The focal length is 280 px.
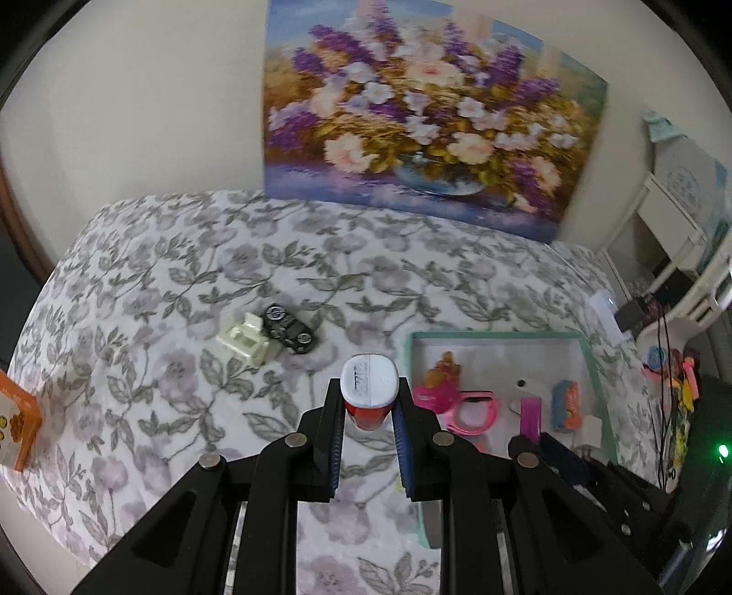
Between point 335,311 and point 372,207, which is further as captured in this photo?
point 372,207

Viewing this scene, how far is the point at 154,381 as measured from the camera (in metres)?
0.26

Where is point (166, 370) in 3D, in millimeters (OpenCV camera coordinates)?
(-238, 67, 273)

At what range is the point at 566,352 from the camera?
1.142 ft

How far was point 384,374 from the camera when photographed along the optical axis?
0.10 metres

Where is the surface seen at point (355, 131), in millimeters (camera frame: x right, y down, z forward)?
(-15, -295, 384)

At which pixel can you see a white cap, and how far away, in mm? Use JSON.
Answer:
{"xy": [366, 382], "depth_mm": 98}

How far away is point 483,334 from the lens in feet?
1.06

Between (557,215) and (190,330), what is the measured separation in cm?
67.1

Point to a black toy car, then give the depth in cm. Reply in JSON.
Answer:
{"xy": [289, 328], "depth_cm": 30.2}

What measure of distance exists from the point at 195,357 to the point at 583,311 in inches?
24.46

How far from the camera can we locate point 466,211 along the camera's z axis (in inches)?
18.69

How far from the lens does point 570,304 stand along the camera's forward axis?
410 mm

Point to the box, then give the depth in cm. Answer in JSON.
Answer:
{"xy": [590, 362], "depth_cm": 31.7}

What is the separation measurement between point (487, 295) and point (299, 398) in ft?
0.99

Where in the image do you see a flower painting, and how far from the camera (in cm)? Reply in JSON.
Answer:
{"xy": [429, 113], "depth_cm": 35.3}

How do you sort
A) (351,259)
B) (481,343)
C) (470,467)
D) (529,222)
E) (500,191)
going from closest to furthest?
(470,467), (481,343), (351,259), (500,191), (529,222)

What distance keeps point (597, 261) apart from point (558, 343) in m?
0.38

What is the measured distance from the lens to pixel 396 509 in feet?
0.74

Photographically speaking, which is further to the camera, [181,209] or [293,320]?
[181,209]

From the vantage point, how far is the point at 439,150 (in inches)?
15.68

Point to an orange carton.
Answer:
[20,426]
